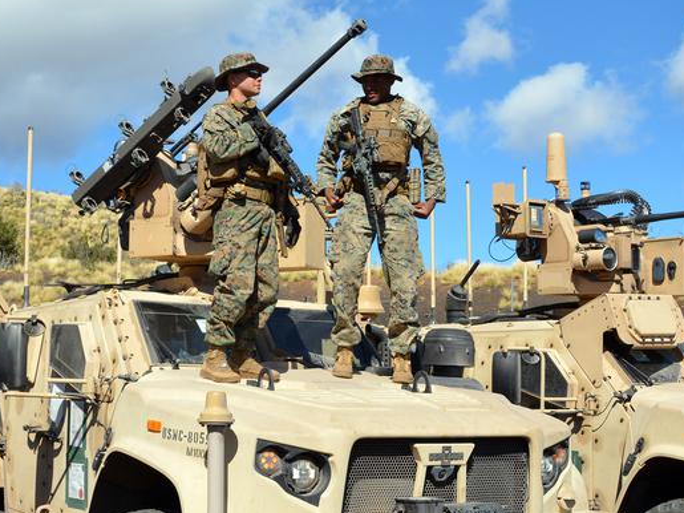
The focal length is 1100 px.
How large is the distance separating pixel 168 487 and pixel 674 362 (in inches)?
196

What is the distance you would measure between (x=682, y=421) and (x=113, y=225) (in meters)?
42.0

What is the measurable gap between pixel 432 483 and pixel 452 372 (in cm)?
203

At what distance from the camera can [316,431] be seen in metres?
4.72

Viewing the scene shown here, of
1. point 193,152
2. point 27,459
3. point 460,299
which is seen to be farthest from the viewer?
point 460,299

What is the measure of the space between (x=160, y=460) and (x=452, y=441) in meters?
1.34

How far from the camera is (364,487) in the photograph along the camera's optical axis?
4823 millimetres

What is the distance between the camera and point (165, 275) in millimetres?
7824

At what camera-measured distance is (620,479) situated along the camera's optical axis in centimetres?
803

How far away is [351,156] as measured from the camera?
710 cm

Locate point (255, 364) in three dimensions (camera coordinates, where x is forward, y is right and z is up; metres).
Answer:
(5.96, -0.47, -0.59)

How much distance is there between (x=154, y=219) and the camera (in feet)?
26.9

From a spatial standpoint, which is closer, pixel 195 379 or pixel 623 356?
pixel 195 379

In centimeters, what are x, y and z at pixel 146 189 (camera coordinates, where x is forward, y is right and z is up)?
(861, -154, 53)

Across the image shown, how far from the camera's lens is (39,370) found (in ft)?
22.4

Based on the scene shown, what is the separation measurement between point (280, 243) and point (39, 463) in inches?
80.0

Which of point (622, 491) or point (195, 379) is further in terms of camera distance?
point (622, 491)

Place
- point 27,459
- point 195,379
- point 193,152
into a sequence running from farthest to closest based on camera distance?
point 193,152 → point 27,459 → point 195,379

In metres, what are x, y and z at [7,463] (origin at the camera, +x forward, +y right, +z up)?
(7.18, -2.23, -1.38)

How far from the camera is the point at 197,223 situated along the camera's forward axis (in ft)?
24.8

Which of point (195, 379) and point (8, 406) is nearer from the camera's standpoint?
point (195, 379)

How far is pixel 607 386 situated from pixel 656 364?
632 millimetres

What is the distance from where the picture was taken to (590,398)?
336 inches
